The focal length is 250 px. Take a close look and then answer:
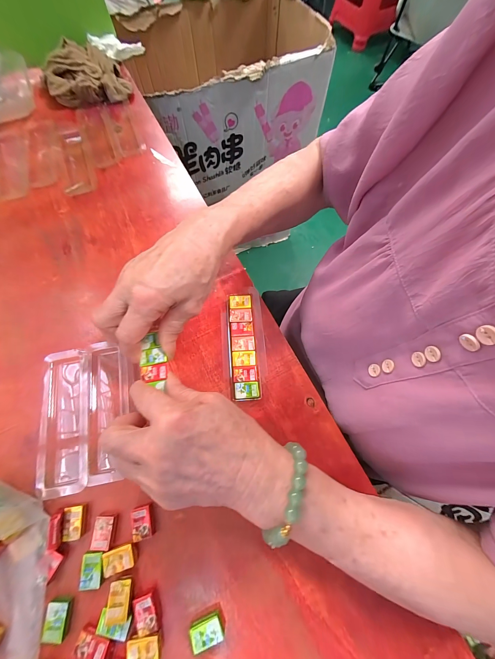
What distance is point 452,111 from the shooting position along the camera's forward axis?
167mm

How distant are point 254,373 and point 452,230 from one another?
0.202 metres

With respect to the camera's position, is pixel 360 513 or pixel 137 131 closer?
pixel 360 513

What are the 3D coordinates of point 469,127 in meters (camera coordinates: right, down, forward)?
(0.151, -0.137, 0.168)

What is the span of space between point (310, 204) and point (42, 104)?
495 mm

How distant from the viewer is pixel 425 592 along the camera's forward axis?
0.161 meters

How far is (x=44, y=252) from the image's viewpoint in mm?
323

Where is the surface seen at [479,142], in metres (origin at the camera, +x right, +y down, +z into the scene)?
(0.144, -0.116, 0.154)

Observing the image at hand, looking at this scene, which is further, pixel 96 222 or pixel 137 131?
pixel 137 131

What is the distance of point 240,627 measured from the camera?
20.8cm

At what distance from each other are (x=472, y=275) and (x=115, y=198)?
411mm

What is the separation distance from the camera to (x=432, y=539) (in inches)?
6.78

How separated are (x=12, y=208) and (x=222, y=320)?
13.08 inches

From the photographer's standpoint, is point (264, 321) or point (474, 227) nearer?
point (474, 227)

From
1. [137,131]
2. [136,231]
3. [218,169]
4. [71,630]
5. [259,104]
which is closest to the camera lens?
[71,630]

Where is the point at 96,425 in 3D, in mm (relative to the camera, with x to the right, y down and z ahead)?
(-156, 100, 257)

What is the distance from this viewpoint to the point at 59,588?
0.701 feet

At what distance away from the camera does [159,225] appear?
33.7 centimetres

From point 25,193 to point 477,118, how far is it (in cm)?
50.1

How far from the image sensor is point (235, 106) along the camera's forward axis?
0.583 metres

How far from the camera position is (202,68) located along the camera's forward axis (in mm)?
783

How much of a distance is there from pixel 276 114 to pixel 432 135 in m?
0.631

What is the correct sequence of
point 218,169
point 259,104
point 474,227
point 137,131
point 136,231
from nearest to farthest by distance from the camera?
point 474,227
point 136,231
point 137,131
point 259,104
point 218,169
